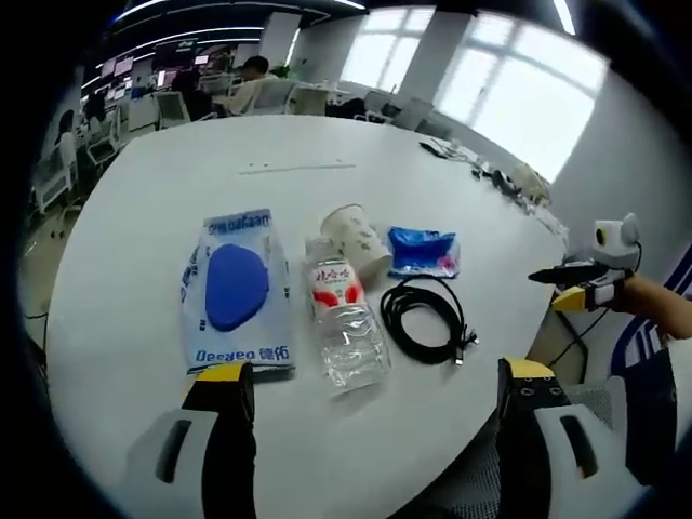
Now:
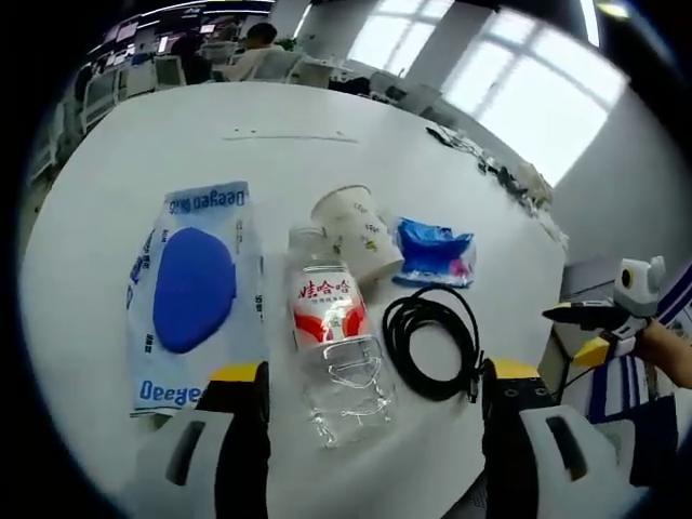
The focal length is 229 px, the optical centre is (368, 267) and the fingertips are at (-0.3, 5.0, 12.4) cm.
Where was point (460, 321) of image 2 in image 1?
[445, 303]
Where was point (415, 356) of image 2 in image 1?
[407, 329]
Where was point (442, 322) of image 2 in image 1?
[431, 304]
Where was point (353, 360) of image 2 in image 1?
[356, 331]
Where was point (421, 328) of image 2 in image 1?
[412, 309]
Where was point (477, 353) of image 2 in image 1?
[462, 327]
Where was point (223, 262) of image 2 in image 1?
[257, 267]
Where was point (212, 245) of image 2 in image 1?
[247, 256]
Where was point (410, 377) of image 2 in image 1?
[404, 345]
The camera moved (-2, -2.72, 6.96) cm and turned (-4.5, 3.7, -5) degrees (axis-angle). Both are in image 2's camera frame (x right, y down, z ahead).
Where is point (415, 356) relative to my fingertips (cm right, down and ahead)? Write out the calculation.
Same point in image 1: (407, 329)
Lens distortion: small
Corrected for the turn = (407, 329) rotated by (4.5, -3.7, 5) degrees = (387, 312)
Disparity in y = 312 - 356 = -44 px
Pixels from centre = 312 - 267 = 45 px
Depth = (focal length · move down - pixels from centre · move ahead) / disparity = (229 · (-2.72) - 45 · 6.96) / (-44) = (-622.88 - 313.2) / (-44) = -936.08 / (-44) = 21.3 cm
Right of the camera ≈ 4.7 cm
Down from the camera ≈ 8.9 cm
From the fingertips = (right, down, depth) - fingertips = (4.7, 8.9, 21.3) - (-0.3, 5.0, 12.4) = (5.0, 3.9, 8.9) cm
Between the fingers? no
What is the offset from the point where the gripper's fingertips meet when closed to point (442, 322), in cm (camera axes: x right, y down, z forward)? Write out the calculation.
Same point in image 1: (431, 304)
Lens distortion: small
Corrected for the turn = (431, 304) rotated by (4.5, -3.7, 5) degrees = (412, 290)
Disparity in y = 290 - 322 = -32 px
Pixels from centre = 290 - 267 = 23 px
Depth = (focal length · move down - pixels from centre · move ahead) / disparity = (229 · (-2.72) - 23 · 6.96) / (-32) = (-622.88 - 160.08) / (-32) = -782.96 / (-32) = 24.5 cm
Right of the camera ≈ 8.4 cm
Down from the camera ≈ 6.3 cm
From the fingertips = (right, down, depth) - fingertips = (8.4, 6.3, 24.5) - (-0.3, 5.0, 12.4) = (8.7, 1.3, 12.1) cm
Between the fingers? no
